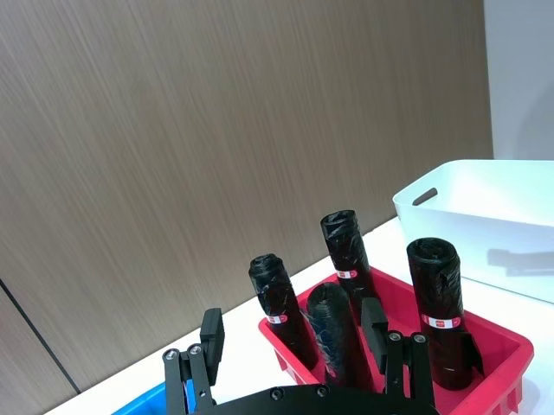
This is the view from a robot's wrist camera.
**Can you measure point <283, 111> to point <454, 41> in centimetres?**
~44.2 cm

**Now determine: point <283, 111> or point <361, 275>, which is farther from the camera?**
point <283, 111>

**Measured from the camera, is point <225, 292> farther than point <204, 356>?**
yes

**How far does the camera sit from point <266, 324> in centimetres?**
~43.0 cm

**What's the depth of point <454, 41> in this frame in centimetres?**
~72.7 cm

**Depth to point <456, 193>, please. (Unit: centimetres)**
~64.0 cm

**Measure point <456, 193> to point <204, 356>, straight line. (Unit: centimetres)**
~61.5 cm

